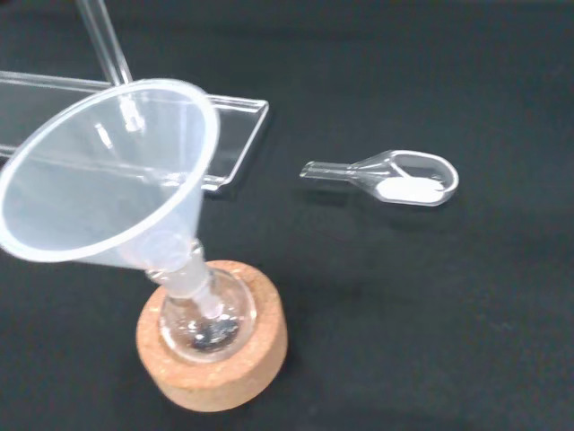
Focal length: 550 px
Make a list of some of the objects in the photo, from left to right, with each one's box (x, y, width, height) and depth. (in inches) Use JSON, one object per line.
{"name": "translucent plastic funnel", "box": [0, 79, 219, 192], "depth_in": 9.5}
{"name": "clear plastic tray", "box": [0, 71, 269, 121], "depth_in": 19.3}
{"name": "glass weighing funnel", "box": [300, 150, 159, 57], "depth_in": 14.7}
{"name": "white powder", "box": [376, 177, 68, 27], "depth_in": 14.5}

